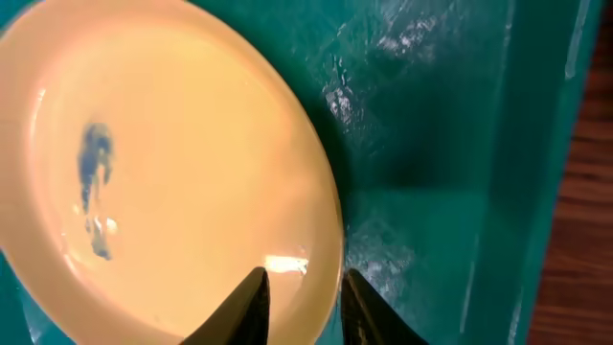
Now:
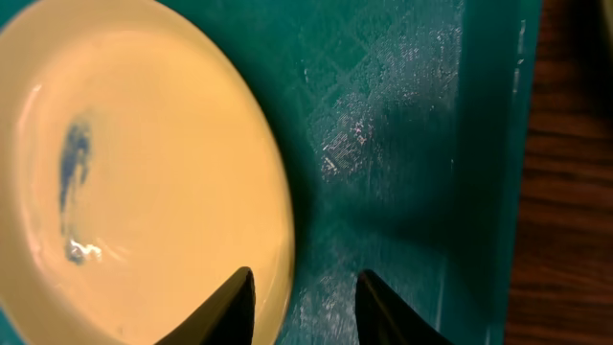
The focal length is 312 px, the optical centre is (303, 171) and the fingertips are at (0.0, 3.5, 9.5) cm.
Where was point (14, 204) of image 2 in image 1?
[33, 206]
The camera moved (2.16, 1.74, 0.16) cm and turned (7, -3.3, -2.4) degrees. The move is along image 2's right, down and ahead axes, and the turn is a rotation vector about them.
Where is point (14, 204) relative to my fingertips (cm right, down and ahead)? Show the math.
In image 1: (33, 206)
Lens distortion: small
Corrected for the turn = (33, 206) rotated by (-7, 3.3, 2.4) degrees = (56, 232)
Shift in x = 56 − 14 = 42 px
Pixels from centre = 56 − 303 = -247 px
Depth = (focal length × move right − pixels from centre × move ahead) / shift = (312 × 2.16 − (-247) × 0.16) / 42 = (673.92 − (-39.52)) / 42 = 713.44 / 42 = 17.0 cm
Right of the camera ≈ -16.0 cm
Down from the camera ≈ 1.8 cm
Offset = (right, down, depth) − fingertips = (-16.0, 1.8, 17.0) − (0.0, 3.5, 9.5) = (-16.0, -1.7, 7.5) cm
Between the fingers? no
